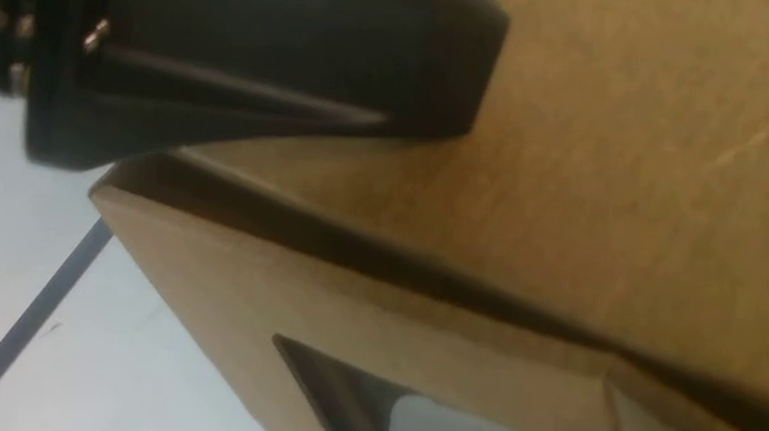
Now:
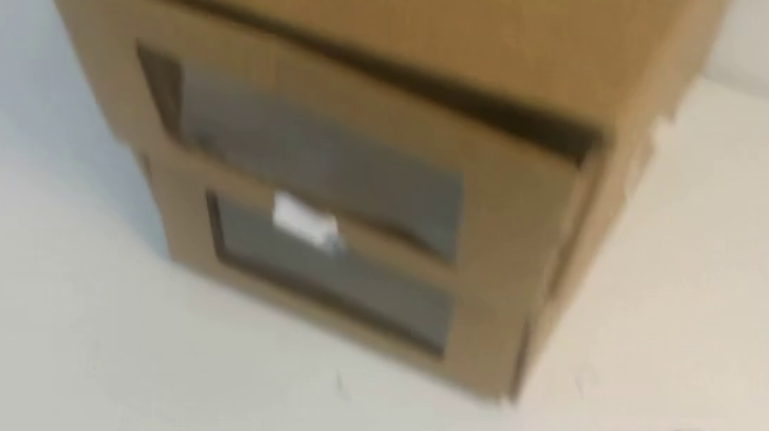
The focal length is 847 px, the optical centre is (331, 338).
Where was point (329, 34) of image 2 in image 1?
[767, 390]
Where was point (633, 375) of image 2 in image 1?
out of view
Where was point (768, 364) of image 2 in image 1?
out of view
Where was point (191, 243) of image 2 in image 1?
out of view
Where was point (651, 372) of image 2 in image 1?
out of view
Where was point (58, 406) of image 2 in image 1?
out of view
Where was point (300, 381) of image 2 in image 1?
out of view
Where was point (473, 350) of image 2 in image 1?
out of view
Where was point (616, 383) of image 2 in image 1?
out of view
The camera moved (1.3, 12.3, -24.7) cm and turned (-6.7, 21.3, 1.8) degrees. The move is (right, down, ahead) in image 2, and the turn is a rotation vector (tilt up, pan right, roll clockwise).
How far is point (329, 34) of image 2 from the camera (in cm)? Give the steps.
Same point in image 1: (767, 390)
Lens distortion: small
Corrected for the turn = (767, 390) rotated by (6.7, -21.3, -1.8) degrees = (419, 282)
Shift in y = 282 − 34 = 248 px
Pixels from centre = 282 − 338 = -56 px
Depth = (focal length × move down − pixels from centre × move ahead) / shift = (847 × 12.3 − (-56) × (-24.7)) / 248 = (10418.1 − 1383.2) / 248 = 9034.9 / 248 = 36.4 cm
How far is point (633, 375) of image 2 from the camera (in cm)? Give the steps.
Same point in image 1: out of view, so can't triangulate
Depth ≈ 58.9 cm
